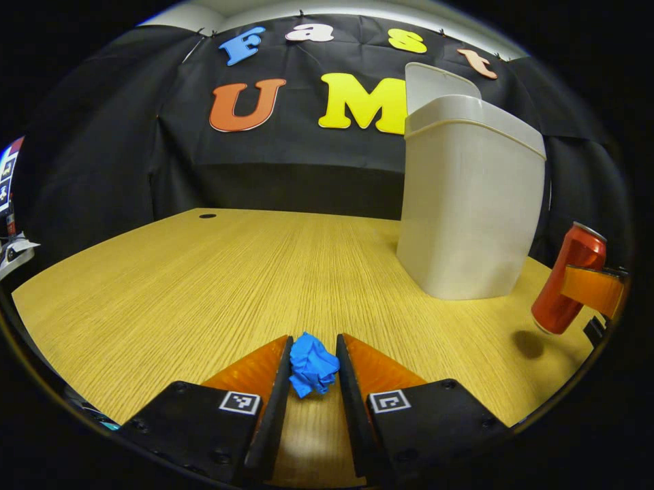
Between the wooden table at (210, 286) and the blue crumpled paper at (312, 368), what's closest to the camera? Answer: blue crumpled paper
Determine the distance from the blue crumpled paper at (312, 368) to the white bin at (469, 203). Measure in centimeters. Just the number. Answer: 22.3
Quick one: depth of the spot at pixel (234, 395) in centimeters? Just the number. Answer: 5.9
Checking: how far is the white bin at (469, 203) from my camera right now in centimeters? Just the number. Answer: 19.2
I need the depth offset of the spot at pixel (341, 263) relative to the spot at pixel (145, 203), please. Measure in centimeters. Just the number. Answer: -29.8
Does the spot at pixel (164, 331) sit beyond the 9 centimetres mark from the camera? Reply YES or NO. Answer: YES
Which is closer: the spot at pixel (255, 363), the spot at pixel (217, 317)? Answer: spot at pixel (255, 363)
